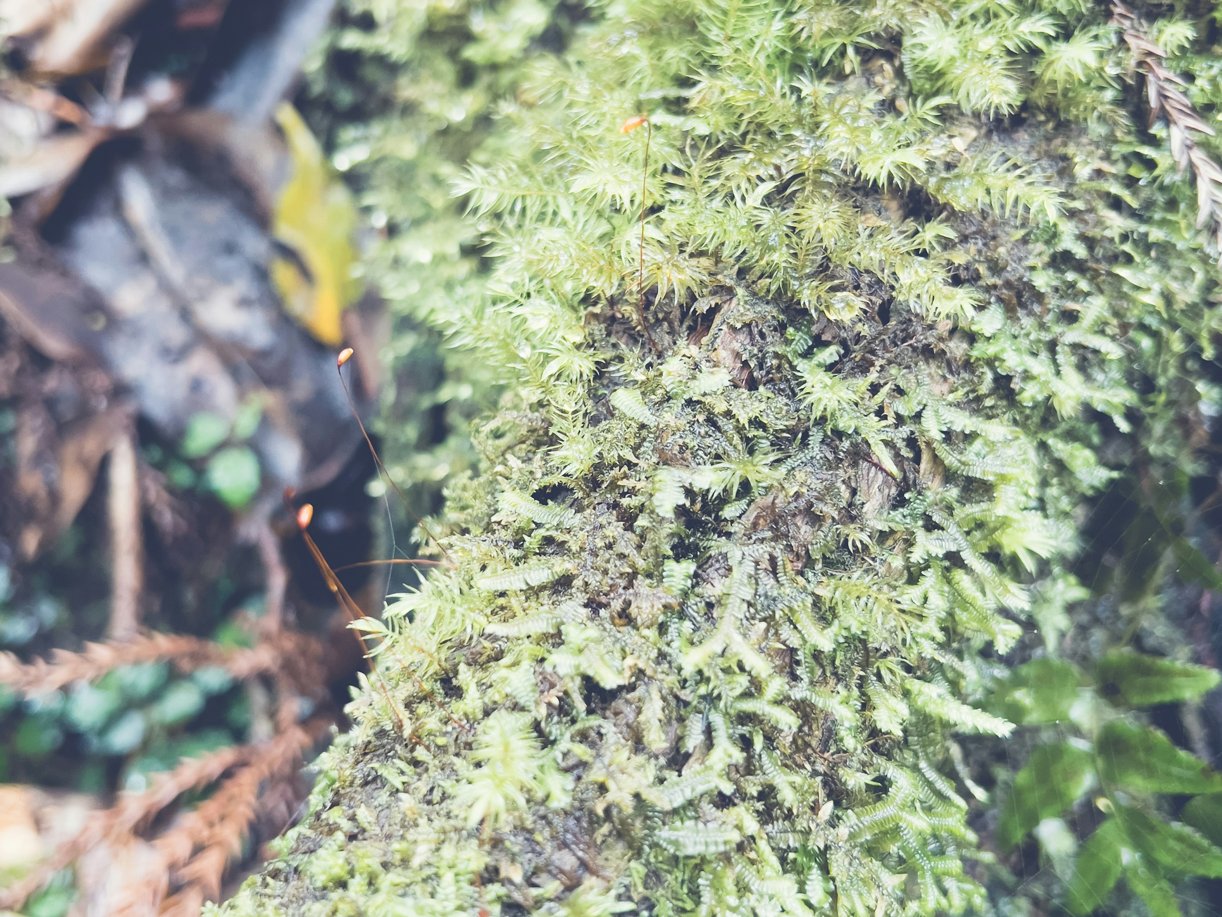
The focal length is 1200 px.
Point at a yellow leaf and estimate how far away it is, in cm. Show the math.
Position in the image: (314, 236)
Edges: (292, 105), (327, 343)
Apparent size = sqrt((327 - 292)^2 + (343 - 105)^2) = 241 px
Actual size: about 5.0 cm
Distance = focal length * actual size / apparent size = 1200 * 5.0 / 241 = 24.9 cm
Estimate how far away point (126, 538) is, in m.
0.26
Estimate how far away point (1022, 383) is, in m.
0.18
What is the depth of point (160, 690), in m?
0.27
